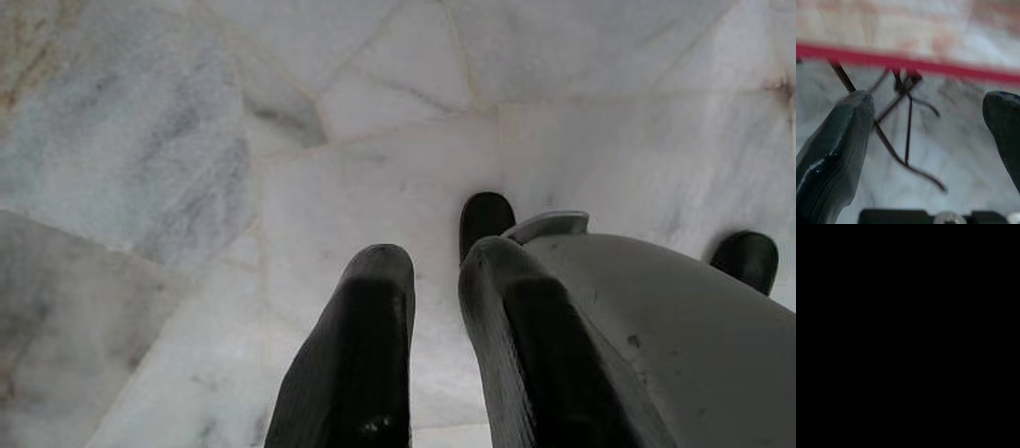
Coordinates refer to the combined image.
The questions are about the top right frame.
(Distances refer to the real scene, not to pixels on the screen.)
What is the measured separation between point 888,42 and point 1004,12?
0.284 m

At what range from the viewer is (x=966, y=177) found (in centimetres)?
89.8

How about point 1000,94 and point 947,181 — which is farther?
point 947,181

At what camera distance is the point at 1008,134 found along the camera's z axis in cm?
8.2

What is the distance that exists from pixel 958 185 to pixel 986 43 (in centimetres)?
78.1

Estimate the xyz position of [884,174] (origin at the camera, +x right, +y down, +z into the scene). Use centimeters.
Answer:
(-11.2, 29.0, 86.6)

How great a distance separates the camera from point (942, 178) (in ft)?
2.880

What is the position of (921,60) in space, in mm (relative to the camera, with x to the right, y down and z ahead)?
(13, -48, 173)

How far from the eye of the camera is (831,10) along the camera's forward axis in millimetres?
233

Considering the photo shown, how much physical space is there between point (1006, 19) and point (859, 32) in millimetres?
253

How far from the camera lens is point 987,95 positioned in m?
0.097

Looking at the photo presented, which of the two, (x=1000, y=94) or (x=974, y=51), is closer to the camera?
(x=1000, y=94)

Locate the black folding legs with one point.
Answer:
(903,121)

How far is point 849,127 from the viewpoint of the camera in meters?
0.063

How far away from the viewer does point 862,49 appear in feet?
0.560

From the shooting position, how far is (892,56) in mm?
172

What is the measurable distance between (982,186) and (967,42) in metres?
0.830

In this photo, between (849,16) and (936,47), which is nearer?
(936,47)
